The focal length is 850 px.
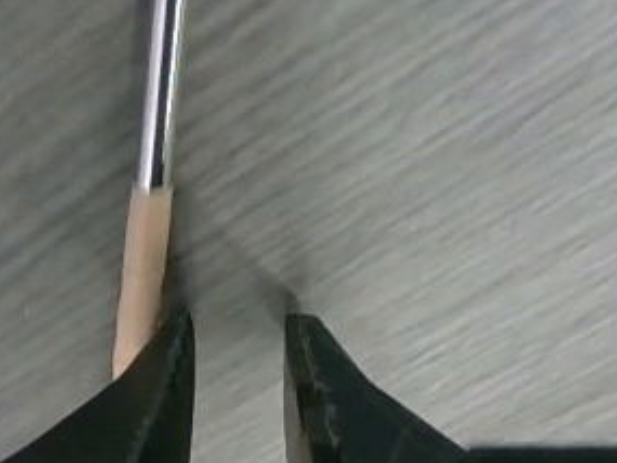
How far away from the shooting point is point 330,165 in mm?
137

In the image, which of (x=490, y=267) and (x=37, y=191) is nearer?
(x=37, y=191)

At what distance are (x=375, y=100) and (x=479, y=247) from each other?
0.04 m

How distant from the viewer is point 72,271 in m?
0.14

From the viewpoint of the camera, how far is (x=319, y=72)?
12.8 cm

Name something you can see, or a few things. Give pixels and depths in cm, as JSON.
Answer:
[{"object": "grey wood-grain table", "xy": [609, 22], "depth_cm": 13.0}]

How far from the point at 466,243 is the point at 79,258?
6.6cm

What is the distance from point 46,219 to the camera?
0.14m

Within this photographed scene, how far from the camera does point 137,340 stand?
0.15m

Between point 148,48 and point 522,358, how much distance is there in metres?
0.09

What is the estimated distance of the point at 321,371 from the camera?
0.371 feet

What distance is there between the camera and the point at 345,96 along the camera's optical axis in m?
0.13

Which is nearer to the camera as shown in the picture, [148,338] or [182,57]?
[182,57]

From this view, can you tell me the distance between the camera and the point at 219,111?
129mm

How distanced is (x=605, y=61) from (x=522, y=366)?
0.06m

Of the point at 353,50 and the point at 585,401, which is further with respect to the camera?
the point at 585,401

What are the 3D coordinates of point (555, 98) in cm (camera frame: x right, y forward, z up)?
(3.9, 13.6, 2.1)

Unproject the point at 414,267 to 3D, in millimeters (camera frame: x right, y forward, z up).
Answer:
(18, 150, -6)
